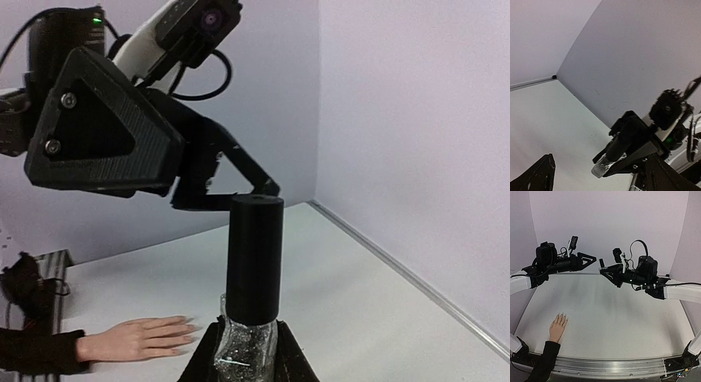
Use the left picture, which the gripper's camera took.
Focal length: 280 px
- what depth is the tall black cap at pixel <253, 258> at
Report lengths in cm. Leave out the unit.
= 7.4
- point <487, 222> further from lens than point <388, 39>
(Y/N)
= N.
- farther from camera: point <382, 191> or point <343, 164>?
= point <343, 164>
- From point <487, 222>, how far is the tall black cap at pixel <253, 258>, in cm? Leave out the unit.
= 52.0
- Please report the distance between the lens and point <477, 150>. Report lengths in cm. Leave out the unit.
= 36.3
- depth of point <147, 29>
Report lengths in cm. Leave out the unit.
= 13.7
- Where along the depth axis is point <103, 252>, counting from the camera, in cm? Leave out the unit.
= 63.8
